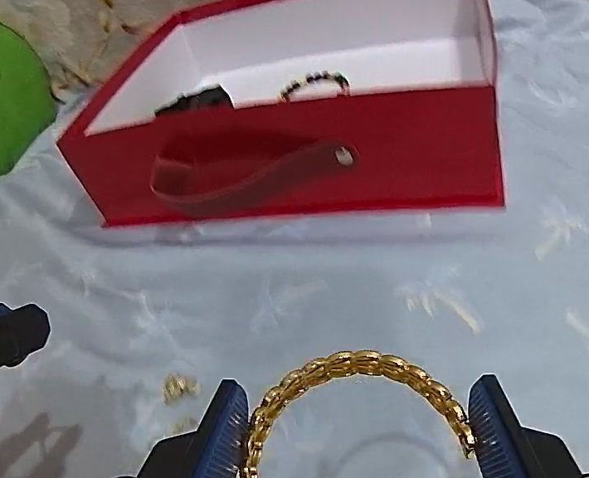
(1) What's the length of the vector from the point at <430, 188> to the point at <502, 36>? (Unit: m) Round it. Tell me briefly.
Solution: Best guess: 0.24 metres.
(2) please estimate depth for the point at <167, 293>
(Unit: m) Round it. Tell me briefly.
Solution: Roughly 0.33 metres from the viewpoint.
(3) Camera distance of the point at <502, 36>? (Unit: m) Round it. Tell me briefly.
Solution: It's roughly 0.45 metres from the lens.
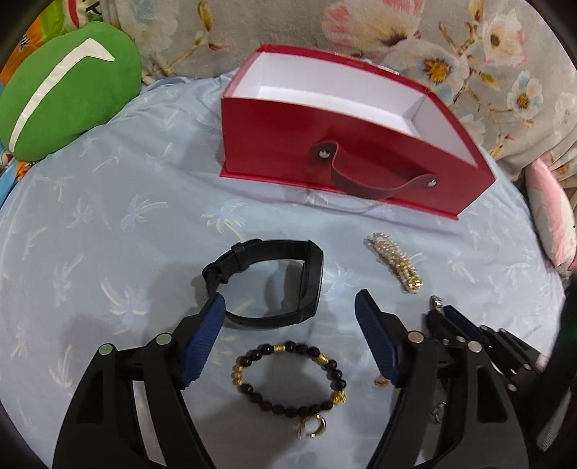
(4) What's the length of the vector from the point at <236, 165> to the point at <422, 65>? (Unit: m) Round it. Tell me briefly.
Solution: Best guess: 0.44 metres.
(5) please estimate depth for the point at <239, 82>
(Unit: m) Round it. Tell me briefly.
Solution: Roughly 0.20 metres from the viewpoint.
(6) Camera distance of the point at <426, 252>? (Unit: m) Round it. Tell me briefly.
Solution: It's roughly 0.21 metres from the lens.
